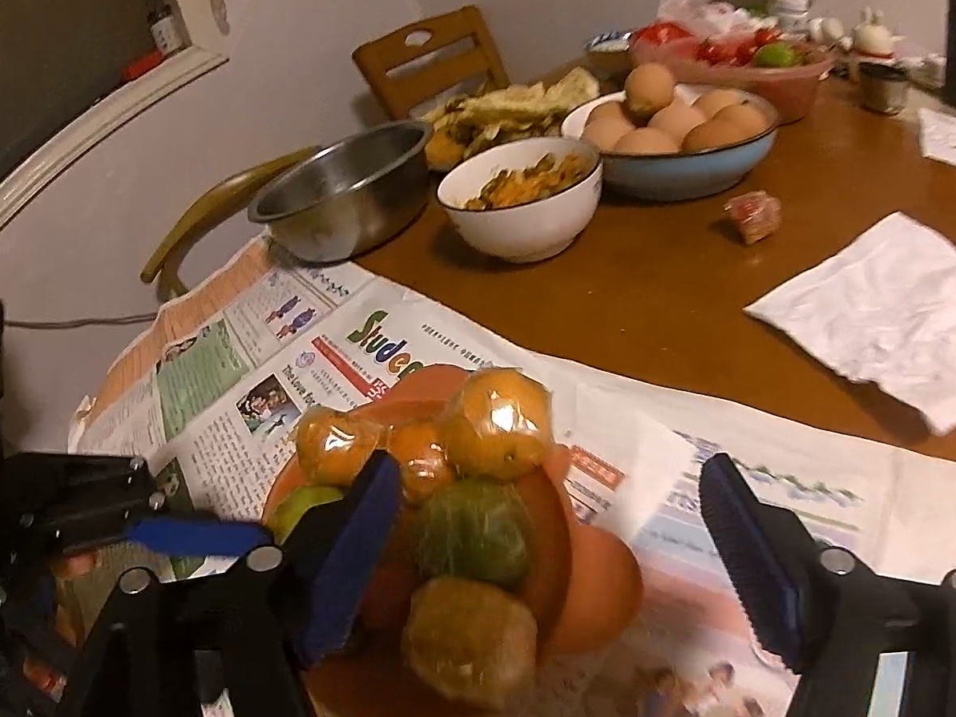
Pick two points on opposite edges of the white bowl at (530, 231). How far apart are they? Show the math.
Real size ≈ 10.0 cm
Edge pixels: (454, 227), (602, 173)
Size in the image = √((602 − 454)² + (227 − 173)²) = 158 px
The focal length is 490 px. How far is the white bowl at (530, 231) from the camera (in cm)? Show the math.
Depth = focal length × real size ÷ size in the image = 490 × 10.0 ÷ 158 = 31.0 cm
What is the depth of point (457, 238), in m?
0.390
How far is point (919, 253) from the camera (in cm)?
26.1
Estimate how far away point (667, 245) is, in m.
0.325
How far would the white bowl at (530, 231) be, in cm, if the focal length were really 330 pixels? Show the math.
Depth = focal length × real size ÷ size in the image = 330 × 10.0 ÷ 158 = 20.9 cm
